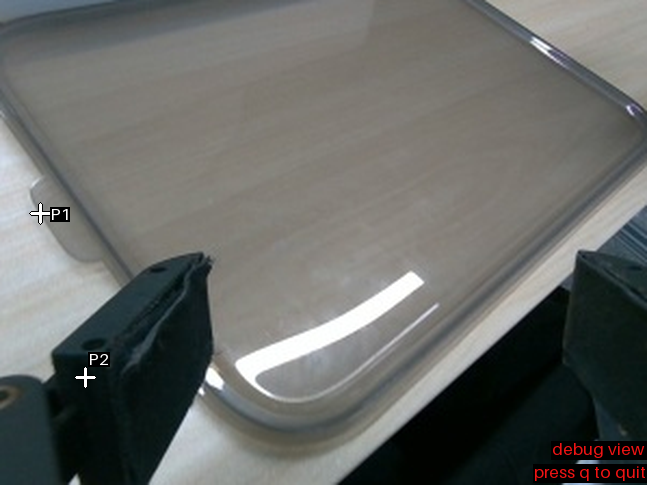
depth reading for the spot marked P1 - 17.8 cm
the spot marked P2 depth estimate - 6.5 cm
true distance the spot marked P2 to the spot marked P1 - 13.8 cm
